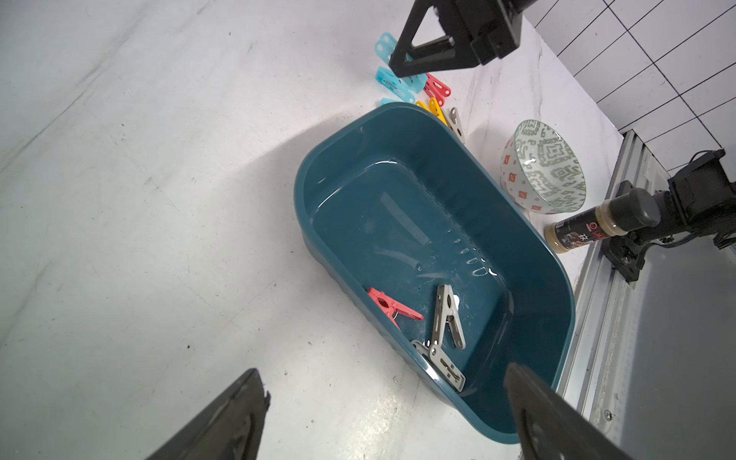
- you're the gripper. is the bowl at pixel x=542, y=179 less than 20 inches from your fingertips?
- Yep
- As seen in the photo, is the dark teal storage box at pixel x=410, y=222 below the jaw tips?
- Nope
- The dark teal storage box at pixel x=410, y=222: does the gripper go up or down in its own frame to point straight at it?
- Down
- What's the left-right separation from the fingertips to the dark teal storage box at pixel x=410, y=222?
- Right 1.4 inches
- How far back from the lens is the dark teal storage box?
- Roughly 10.4 inches
